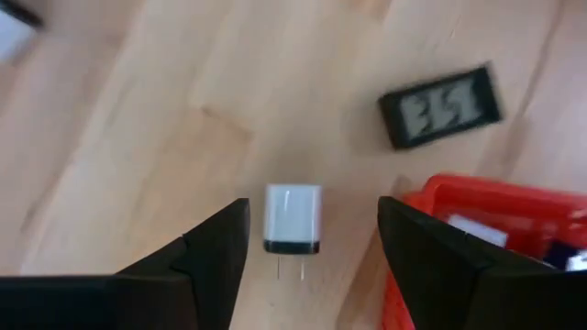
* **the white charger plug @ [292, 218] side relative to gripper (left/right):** left
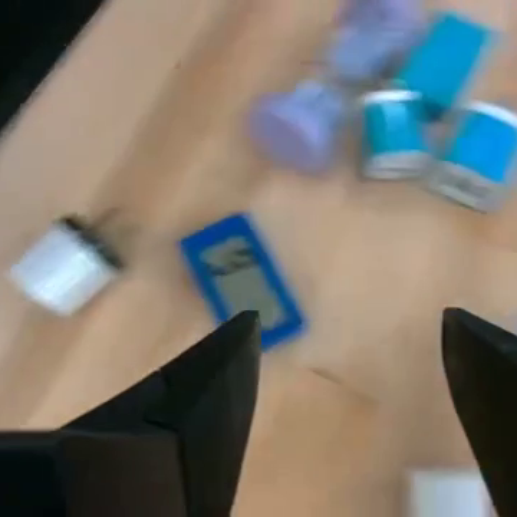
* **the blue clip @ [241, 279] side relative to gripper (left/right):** left
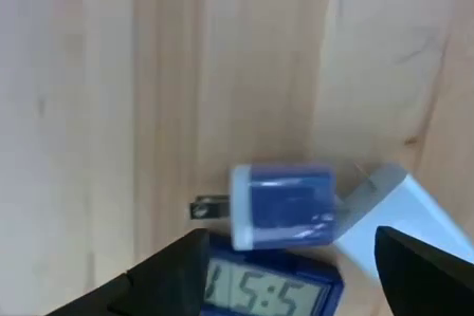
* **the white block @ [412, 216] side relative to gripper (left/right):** right
